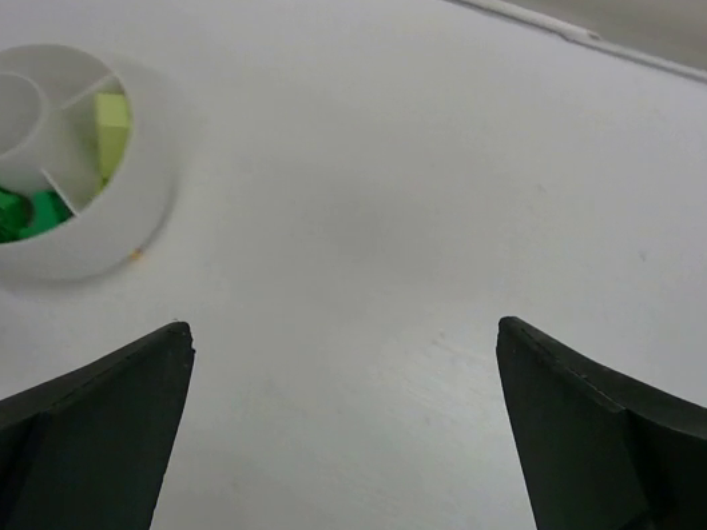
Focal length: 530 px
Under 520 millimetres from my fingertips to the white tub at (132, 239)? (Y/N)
Y
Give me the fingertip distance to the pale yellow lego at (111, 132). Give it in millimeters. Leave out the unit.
264
